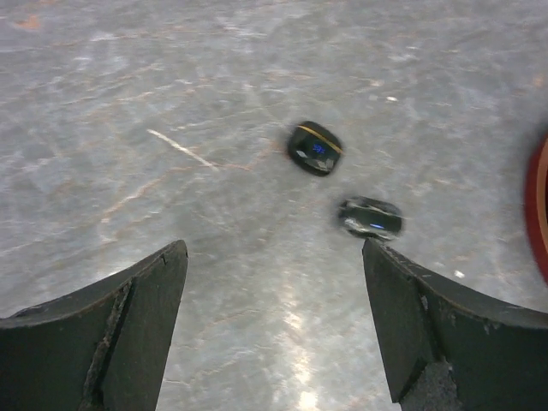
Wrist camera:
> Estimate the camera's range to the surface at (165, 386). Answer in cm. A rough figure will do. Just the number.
27
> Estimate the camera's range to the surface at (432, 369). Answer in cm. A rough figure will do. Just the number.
8
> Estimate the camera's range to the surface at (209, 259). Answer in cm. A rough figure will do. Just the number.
29
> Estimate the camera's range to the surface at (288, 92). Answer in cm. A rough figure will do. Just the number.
34
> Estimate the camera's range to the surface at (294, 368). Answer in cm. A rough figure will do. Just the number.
30
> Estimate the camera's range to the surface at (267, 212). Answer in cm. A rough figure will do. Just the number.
31
